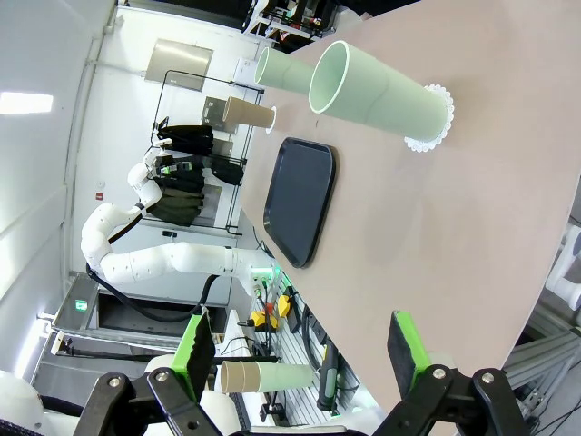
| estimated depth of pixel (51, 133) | 2.81 m |
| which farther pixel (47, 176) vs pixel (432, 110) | pixel (47, 176) |
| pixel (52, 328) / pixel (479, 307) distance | 4.24 m |
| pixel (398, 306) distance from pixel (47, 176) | 3.88 m |
